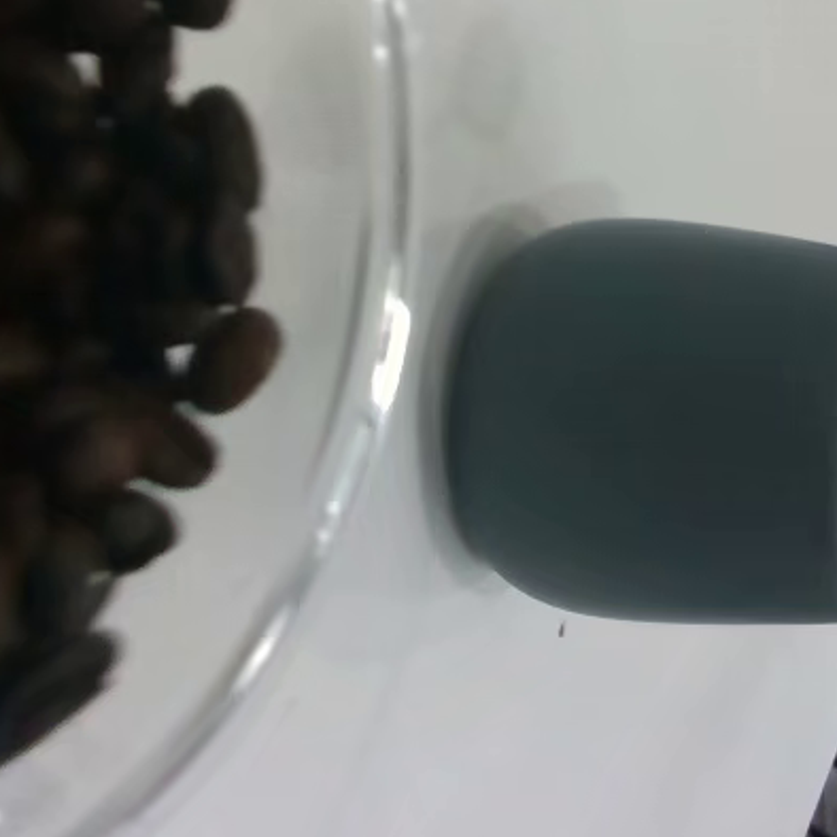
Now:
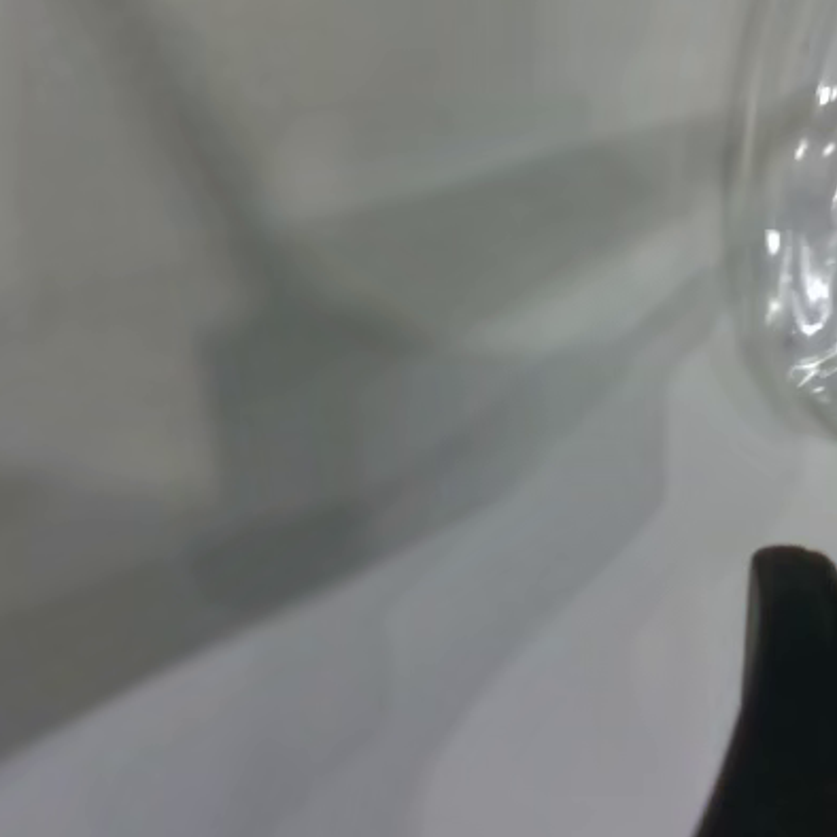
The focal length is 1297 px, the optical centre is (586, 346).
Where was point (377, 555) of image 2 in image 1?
out of view
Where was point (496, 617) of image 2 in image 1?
out of view
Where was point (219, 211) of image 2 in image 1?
out of view
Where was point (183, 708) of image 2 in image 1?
out of view
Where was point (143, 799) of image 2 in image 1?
out of view
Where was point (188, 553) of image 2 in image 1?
out of view
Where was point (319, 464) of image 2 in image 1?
out of view
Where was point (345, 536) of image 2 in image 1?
out of view
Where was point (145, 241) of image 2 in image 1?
out of view
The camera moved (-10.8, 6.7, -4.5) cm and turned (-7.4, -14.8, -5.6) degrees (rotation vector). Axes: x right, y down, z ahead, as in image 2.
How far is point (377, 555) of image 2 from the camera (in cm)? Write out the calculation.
Same point in image 1: out of view, so can't triangulate
Depth ≈ 13.4 cm
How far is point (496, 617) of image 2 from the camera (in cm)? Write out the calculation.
Same point in image 1: out of view, so can't triangulate
Depth ≈ 15.2 cm
